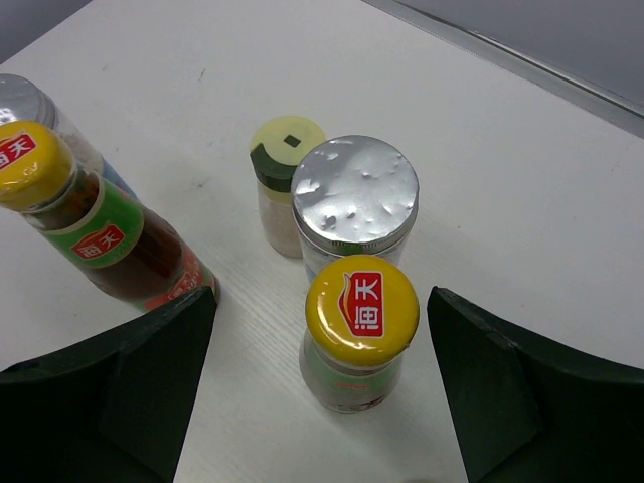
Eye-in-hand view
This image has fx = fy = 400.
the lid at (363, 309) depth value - 0.11m
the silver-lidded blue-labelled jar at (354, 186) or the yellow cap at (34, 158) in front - the yellow cap
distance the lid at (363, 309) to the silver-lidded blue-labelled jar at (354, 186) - 0.08m
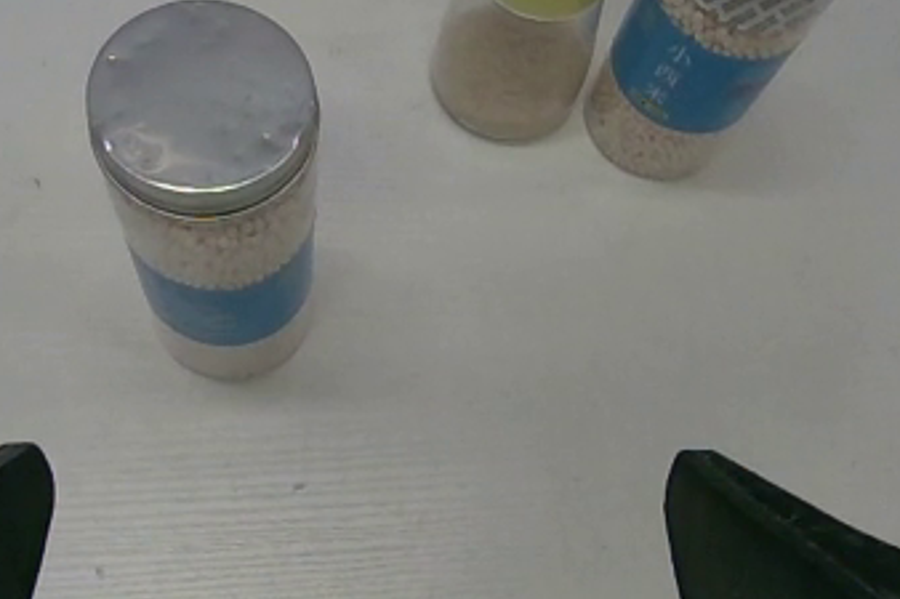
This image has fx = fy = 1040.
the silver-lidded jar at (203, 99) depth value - 0.25m
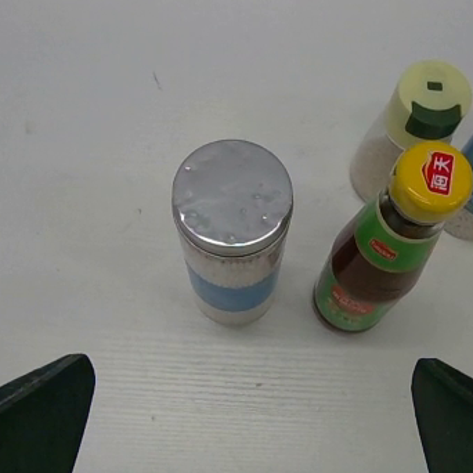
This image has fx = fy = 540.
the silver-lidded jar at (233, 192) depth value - 0.25m
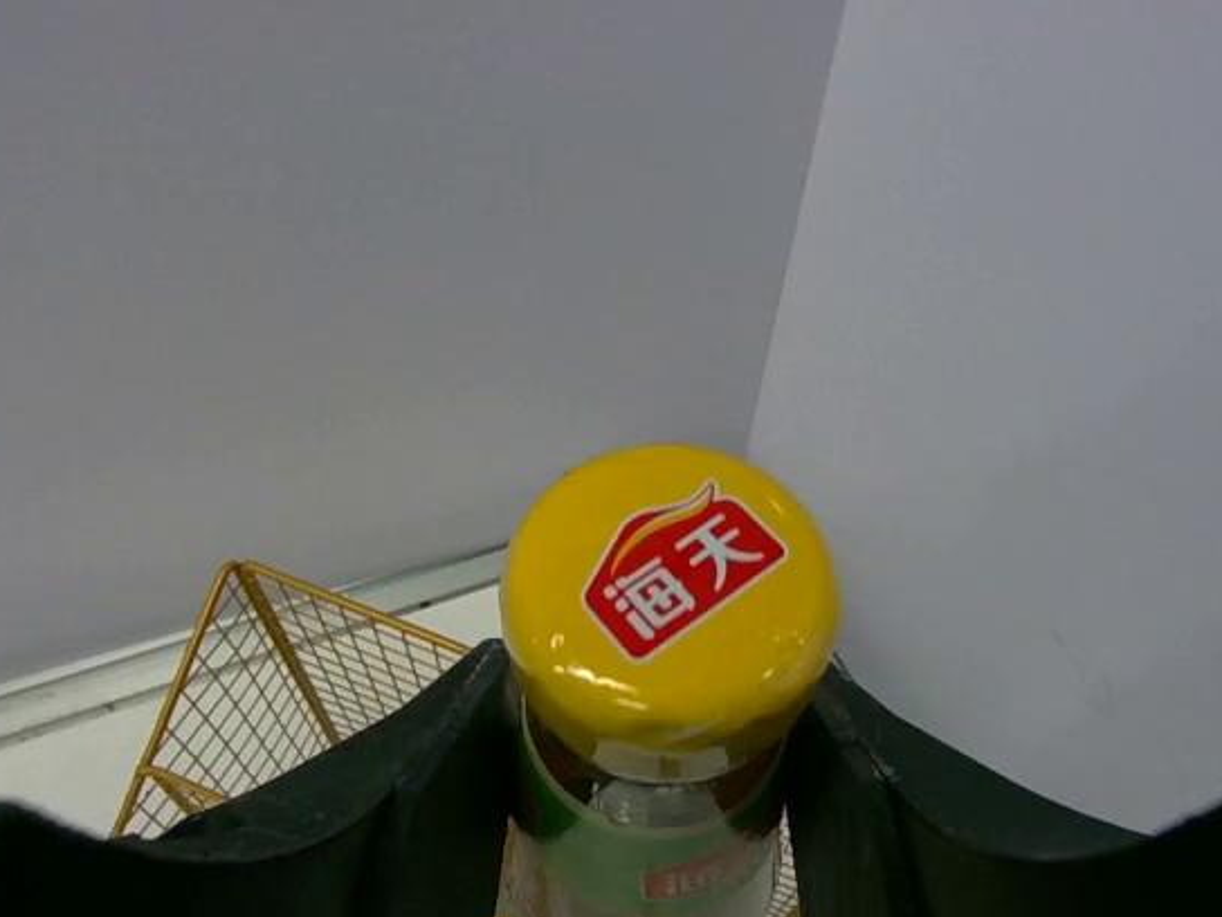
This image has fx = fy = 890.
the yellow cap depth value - 0.09m
